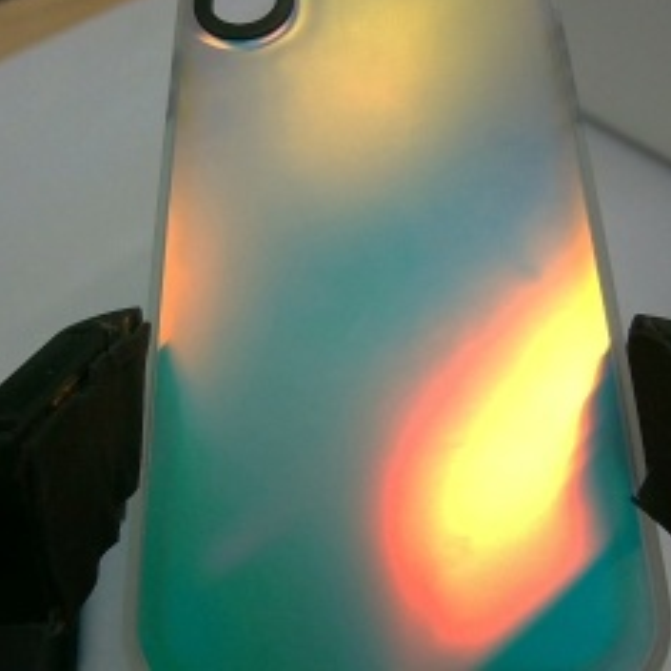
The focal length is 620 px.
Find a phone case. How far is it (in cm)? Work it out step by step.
Pixel: (395, 526)
Endpoints: (161, 328), (606, 328)
Apparent span = 606 - 161 = 445 px
True span ~ 6.6 cm
Distance from the camera = focal length * true span / apparent span = 620 * 6.6 / 445 = 9.2 cm
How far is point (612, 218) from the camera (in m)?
0.24
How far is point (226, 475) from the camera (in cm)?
8.7
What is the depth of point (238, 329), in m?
0.09
